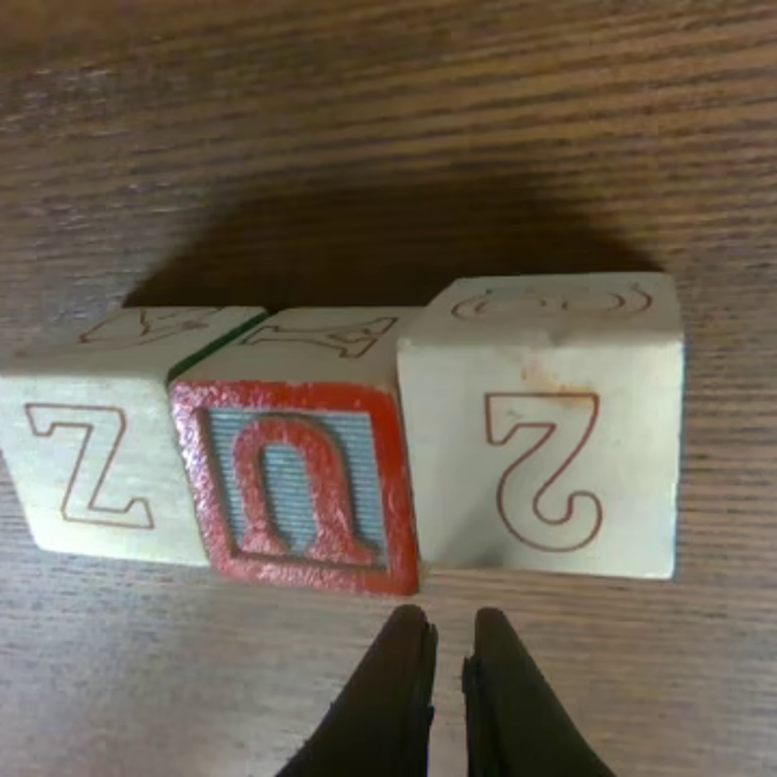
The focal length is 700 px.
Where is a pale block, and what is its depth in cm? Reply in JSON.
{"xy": [540, 355], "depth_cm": 7.2}
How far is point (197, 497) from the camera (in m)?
0.091
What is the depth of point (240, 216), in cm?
10.9
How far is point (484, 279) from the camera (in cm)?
10.0
